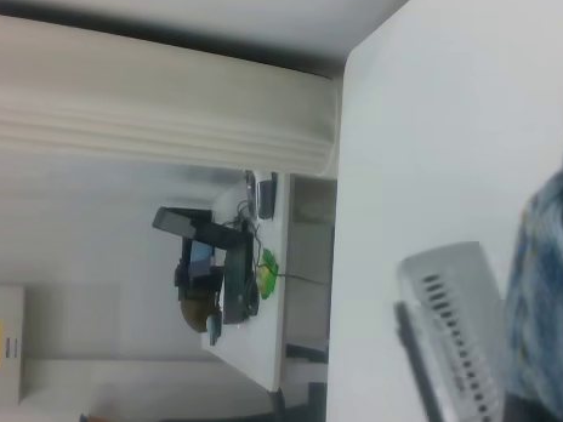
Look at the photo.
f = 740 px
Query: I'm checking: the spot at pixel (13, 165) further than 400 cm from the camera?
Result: no
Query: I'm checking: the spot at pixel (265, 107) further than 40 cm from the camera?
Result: yes
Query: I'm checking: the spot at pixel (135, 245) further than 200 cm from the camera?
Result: yes
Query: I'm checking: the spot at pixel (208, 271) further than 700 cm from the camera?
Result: no
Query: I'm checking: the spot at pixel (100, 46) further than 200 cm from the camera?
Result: no
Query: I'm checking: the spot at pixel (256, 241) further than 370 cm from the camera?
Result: no
